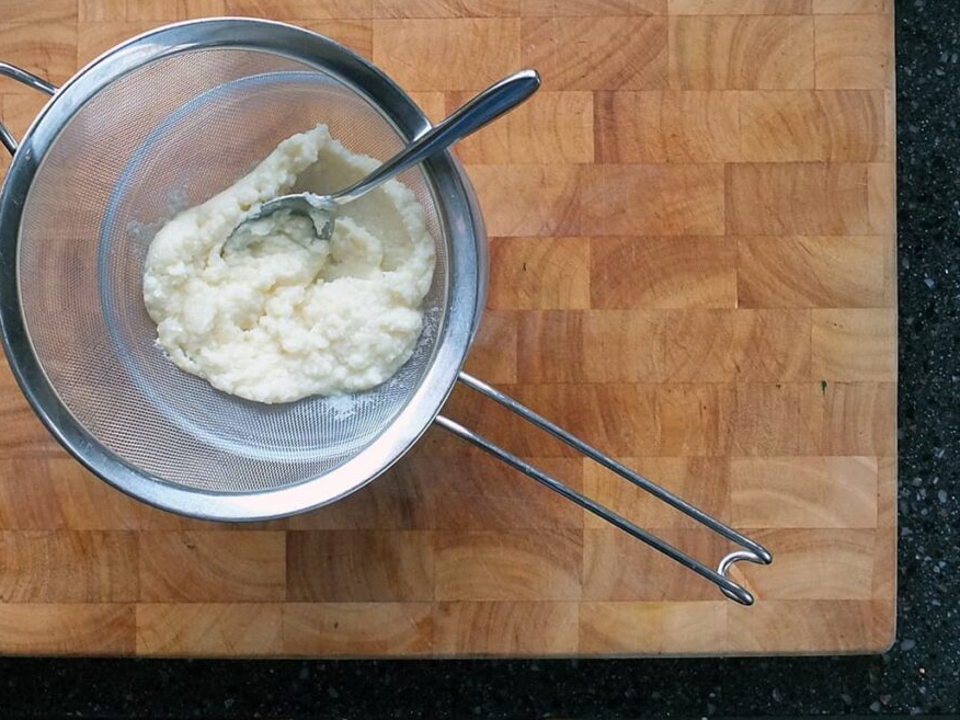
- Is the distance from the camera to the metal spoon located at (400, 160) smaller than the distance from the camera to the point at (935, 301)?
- Yes
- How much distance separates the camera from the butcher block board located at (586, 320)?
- About 70.0cm
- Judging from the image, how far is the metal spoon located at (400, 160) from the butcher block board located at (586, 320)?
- About 12.8cm
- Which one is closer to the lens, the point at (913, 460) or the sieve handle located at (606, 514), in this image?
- The sieve handle located at (606, 514)
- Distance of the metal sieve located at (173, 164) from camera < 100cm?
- Yes
